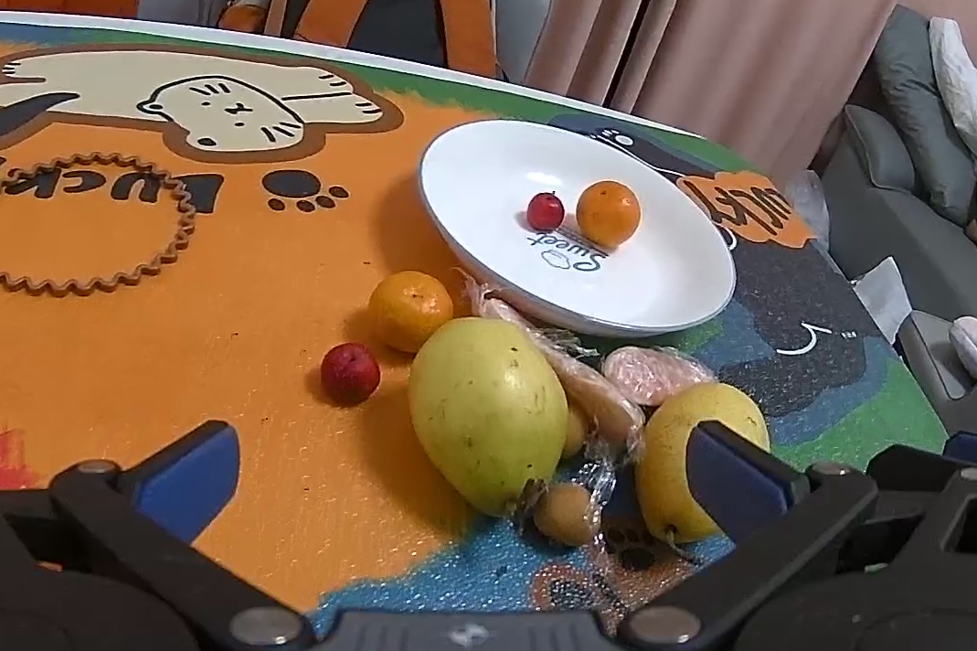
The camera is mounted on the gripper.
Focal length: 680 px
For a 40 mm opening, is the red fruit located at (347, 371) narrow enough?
yes
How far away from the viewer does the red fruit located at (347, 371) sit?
~290 mm
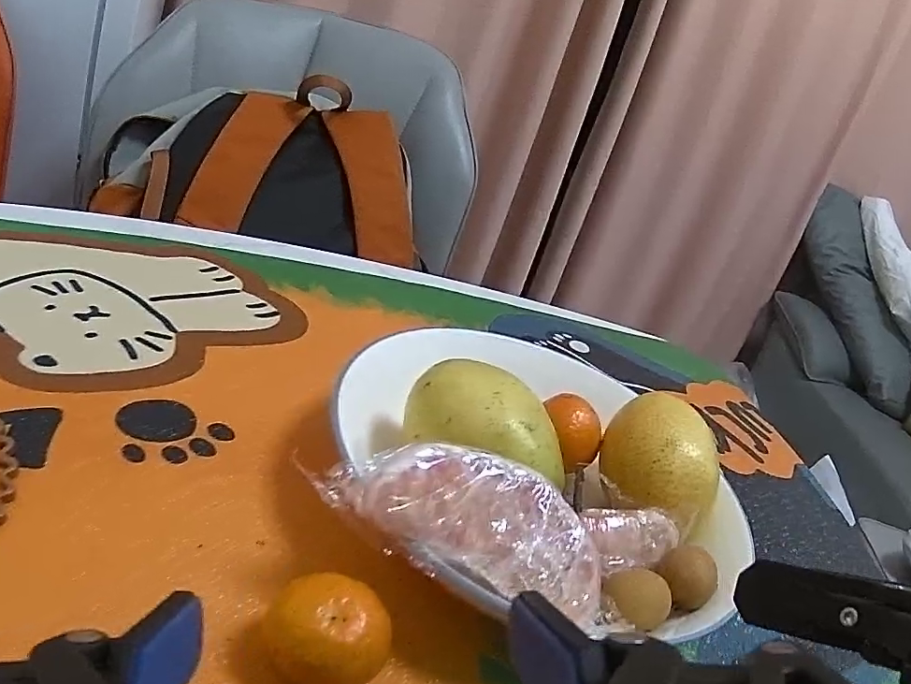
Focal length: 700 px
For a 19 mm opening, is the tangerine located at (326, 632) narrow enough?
no
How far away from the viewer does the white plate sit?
~311 mm
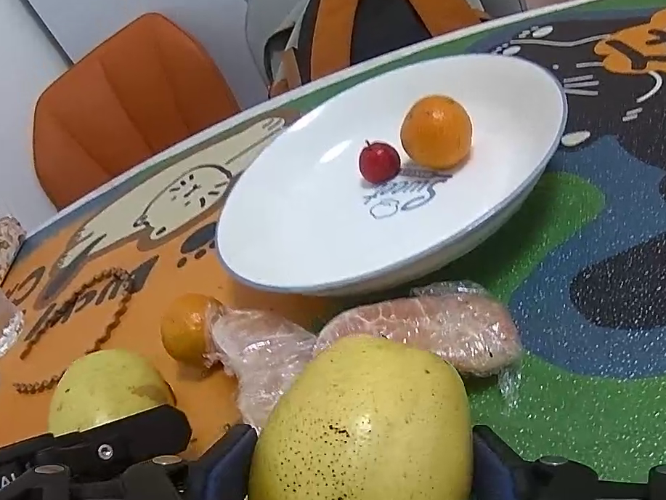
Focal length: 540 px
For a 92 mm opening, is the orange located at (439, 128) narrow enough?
yes
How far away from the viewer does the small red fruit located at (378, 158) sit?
~315 mm
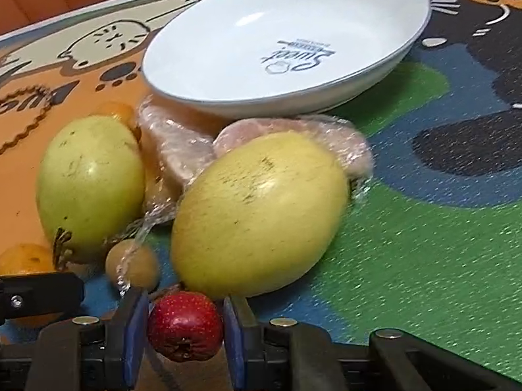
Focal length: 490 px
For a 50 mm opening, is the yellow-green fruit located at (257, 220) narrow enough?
no
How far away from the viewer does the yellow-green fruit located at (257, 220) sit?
~178 mm
